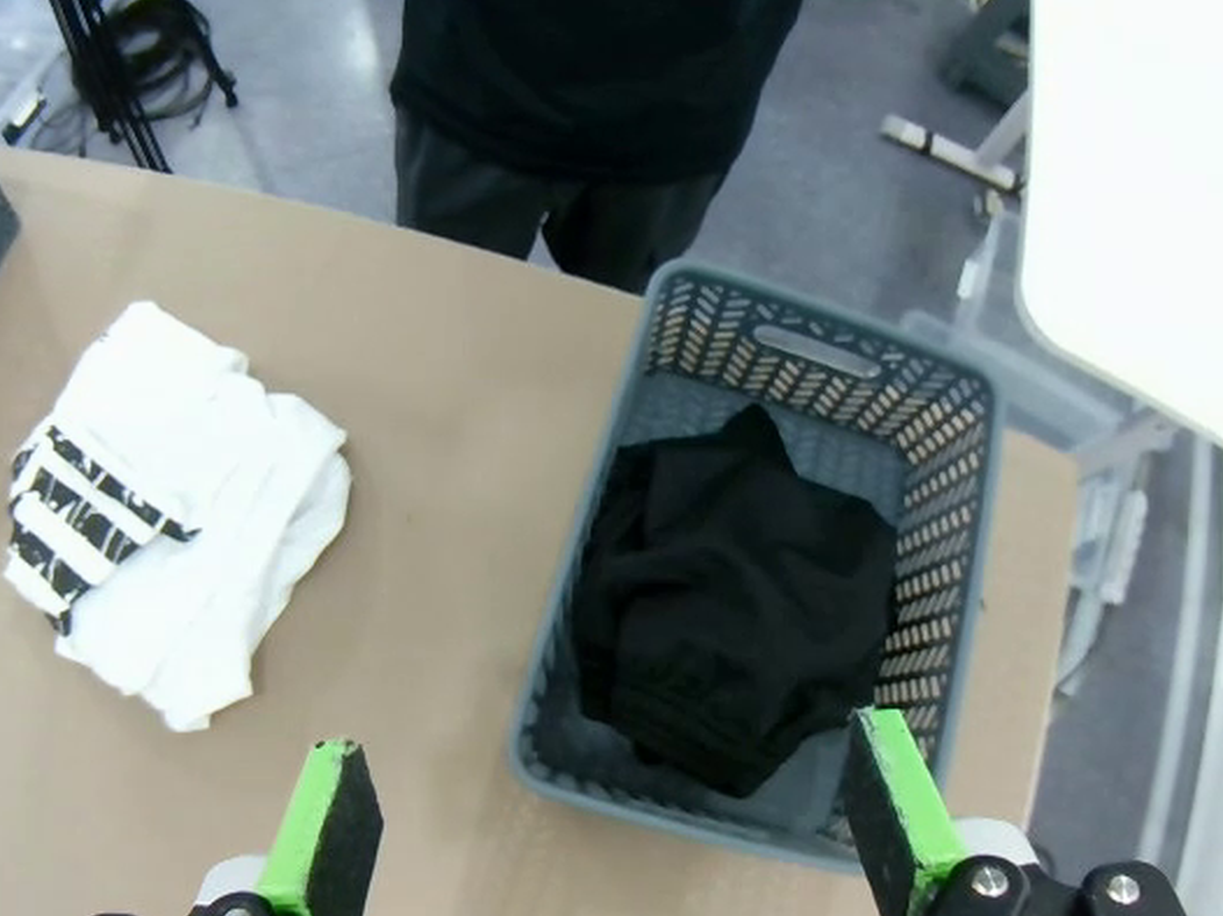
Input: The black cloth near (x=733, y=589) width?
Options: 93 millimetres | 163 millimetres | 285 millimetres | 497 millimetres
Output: 163 millimetres
